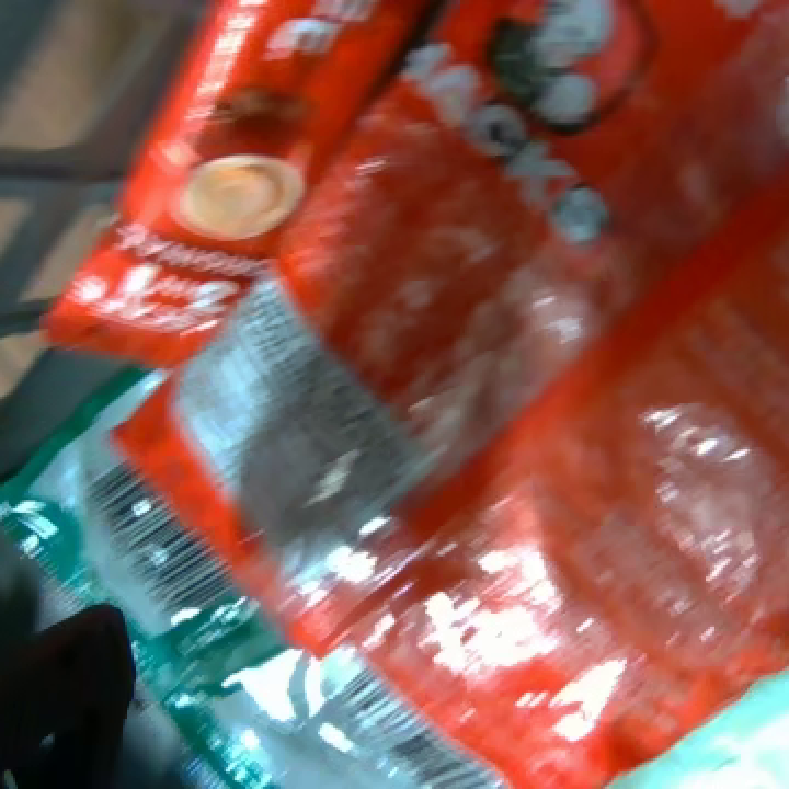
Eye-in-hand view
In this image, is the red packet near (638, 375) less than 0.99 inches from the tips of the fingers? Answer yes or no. no
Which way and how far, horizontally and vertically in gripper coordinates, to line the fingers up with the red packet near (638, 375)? 0.9 inches right and 1.4 inches up
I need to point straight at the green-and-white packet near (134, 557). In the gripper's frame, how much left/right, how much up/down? 2.9 inches left and 1.2 inches down
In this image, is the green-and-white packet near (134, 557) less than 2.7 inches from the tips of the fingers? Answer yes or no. no
